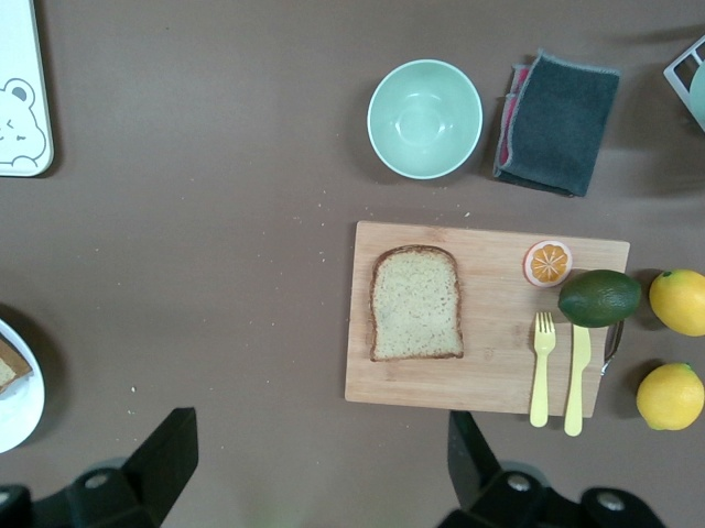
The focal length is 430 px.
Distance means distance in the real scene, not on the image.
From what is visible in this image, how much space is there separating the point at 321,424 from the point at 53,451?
393 mm

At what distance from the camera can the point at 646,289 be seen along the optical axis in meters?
0.53

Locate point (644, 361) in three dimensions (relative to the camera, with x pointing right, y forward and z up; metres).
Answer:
(0.377, 0.550, -0.125)

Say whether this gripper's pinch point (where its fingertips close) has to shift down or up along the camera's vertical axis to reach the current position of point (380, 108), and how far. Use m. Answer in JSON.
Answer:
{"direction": "up", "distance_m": 0.229}

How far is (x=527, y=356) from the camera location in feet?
1.77

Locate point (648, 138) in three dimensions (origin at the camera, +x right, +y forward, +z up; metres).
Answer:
(0.340, 0.489, 0.148)

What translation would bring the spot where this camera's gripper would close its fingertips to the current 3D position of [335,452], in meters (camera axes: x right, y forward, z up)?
(-0.017, 0.430, -0.202)

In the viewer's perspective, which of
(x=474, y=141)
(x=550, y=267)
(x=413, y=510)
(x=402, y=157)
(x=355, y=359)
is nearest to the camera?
(x=474, y=141)

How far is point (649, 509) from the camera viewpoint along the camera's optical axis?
9.2 cm

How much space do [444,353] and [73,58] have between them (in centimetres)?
56.1

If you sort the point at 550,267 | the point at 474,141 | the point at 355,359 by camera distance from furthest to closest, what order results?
the point at 355,359, the point at 550,267, the point at 474,141

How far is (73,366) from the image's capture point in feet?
1.90

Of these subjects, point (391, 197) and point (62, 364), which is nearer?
point (391, 197)

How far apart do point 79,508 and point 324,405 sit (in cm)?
50.2

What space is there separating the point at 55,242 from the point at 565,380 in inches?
26.62

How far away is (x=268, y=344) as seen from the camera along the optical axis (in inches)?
22.08

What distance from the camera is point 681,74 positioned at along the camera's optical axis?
18.47 inches

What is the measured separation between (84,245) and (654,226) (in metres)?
0.71

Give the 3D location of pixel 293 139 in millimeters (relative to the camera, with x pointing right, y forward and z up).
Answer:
(-73, 501, 149)

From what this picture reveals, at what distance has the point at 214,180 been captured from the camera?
1.689 feet

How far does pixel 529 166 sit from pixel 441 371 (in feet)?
0.89

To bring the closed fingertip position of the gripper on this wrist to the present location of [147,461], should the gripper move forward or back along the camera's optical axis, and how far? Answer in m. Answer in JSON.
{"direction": "back", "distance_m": 0.049}

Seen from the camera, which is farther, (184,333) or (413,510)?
(413,510)

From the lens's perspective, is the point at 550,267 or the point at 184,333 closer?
the point at 550,267

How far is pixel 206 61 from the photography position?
48.5 centimetres

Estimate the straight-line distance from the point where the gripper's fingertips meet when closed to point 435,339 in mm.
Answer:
371

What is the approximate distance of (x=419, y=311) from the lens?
20.13 inches
